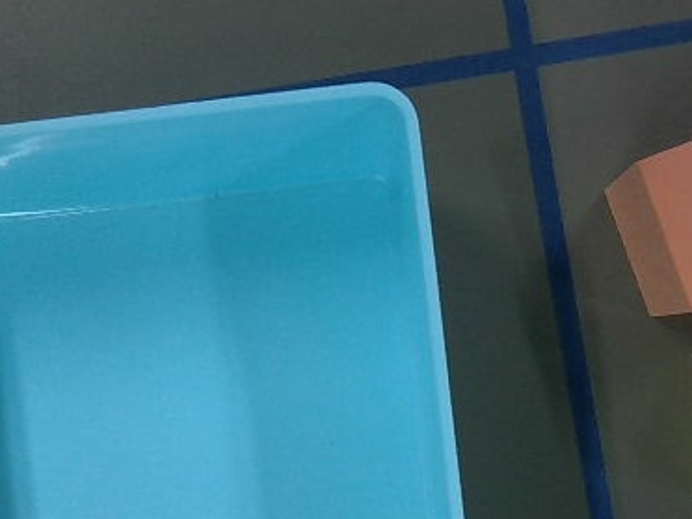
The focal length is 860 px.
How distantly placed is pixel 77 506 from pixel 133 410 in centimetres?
4.9

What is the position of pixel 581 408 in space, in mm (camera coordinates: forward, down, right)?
(371, 65, 104)

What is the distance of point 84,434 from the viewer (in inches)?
15.10

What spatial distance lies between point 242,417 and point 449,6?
0.204 m

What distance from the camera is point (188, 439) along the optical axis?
0.380 m

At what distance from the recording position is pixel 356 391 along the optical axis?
0.377m

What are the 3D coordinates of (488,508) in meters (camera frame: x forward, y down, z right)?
(0.370, 0.110, 0.062)

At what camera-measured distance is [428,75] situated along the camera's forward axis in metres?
0.390

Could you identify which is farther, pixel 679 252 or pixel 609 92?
pixel 609 92

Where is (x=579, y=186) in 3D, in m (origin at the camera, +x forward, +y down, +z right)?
(0.380, -0.032, 0.104)

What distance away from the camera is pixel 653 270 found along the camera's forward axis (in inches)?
13.63

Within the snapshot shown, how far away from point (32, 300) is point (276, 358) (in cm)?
11.0

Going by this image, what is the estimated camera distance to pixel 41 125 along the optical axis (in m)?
0.294

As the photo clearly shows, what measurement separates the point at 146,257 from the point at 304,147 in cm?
9.7

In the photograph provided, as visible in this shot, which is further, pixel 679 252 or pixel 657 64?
pixel 657 64

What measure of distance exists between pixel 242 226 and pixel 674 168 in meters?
0.183

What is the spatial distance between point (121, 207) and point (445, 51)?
15.9cm

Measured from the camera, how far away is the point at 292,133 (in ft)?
1.052

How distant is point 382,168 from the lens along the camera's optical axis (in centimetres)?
36.7

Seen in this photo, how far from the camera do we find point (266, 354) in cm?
38.1
